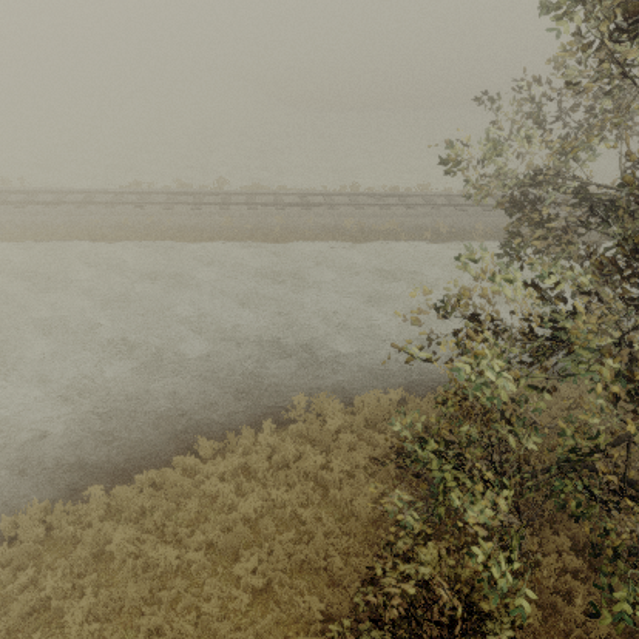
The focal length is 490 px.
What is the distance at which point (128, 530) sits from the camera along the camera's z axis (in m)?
10.4

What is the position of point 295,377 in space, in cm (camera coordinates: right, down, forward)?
(-77, 174, 1563)

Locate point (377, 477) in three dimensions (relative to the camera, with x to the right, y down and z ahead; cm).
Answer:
(135, 370, 1212)

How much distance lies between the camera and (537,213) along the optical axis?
11.0 metres

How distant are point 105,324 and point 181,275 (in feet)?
13.8

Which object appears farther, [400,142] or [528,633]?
[400,142]

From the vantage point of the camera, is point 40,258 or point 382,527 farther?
point 40,258

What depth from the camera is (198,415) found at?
1399 centimetres

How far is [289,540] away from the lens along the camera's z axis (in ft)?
36.2

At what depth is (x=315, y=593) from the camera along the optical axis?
1011cm

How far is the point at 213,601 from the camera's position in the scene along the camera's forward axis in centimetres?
969

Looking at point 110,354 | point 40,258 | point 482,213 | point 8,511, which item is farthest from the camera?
point 482,213

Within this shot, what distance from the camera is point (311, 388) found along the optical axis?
15.2m

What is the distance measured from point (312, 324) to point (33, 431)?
30.5ft

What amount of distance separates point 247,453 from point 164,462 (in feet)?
6.81

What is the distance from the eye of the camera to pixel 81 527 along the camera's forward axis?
35.4 ft

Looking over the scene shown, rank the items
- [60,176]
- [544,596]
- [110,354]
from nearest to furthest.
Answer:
[544,596] → [110,354] → [60,176]

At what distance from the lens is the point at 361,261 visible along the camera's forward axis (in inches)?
897

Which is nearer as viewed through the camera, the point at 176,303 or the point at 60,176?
the point at 176,303

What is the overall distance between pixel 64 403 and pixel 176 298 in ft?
20.3
